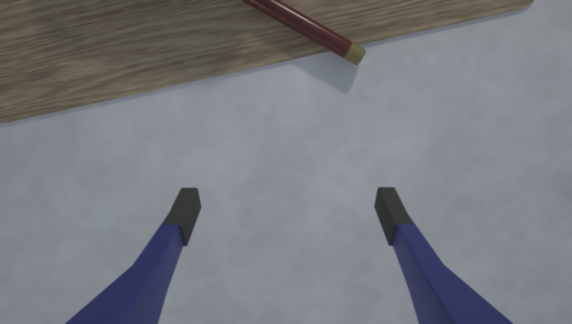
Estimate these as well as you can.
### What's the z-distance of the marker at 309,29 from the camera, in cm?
It's roughly 22.2 cm from the lens.

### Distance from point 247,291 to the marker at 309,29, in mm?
Approximately 224 mm.

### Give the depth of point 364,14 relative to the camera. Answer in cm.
About 23.2 cm.

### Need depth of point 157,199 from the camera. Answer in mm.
Approximately 262 mm.

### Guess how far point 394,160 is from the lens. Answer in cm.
Depth: 25.3 cm.

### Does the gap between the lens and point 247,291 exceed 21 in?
Nope.

